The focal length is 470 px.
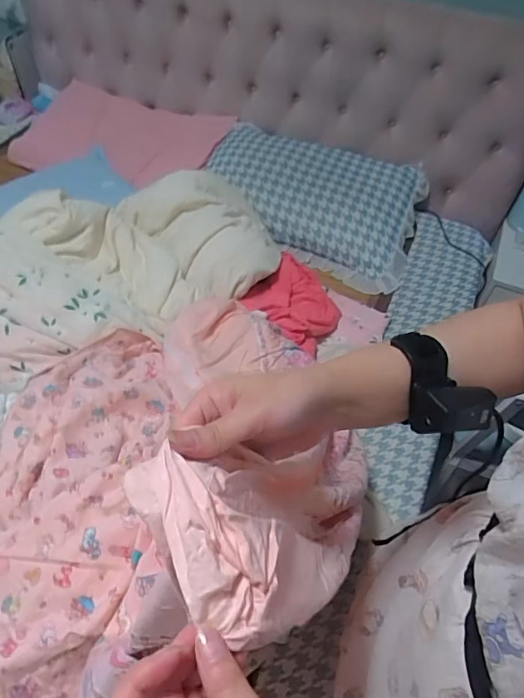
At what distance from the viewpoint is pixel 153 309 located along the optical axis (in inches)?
42.67

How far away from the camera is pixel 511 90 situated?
133.2 cm

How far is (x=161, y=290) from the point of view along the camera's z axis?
1115mm

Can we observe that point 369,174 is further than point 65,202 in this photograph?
Yes

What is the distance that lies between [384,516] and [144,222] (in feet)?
2.989

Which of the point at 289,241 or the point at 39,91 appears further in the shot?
the point at 39,91

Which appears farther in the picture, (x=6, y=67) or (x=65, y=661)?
(x=6, y=67)

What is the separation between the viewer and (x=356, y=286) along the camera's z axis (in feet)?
4.539

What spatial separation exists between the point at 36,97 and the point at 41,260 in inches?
52.83

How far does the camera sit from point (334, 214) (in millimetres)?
1445

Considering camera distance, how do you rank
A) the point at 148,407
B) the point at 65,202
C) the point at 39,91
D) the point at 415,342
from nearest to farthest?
the point at 415,342
the point at 148,407
the point at 65,202
the point at 39,91

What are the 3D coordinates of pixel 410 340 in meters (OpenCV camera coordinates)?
(0.119, -0.006, 0.380)

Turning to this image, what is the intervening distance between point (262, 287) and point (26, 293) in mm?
543

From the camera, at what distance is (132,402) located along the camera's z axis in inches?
32.57

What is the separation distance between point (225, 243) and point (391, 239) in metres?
0.554

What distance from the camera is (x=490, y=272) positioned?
1.483 meters

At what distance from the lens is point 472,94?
54.03 inches

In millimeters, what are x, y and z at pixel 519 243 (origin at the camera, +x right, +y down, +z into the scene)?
(811, -329, 1518)

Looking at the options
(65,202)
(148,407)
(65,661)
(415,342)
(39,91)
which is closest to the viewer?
(415,342)

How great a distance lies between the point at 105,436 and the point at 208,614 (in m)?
0.592

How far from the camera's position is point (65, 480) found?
0.683 metres

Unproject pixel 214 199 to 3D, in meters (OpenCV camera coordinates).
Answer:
(-0.124, -0.384, 1.241)

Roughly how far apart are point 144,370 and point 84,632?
0.508 meters
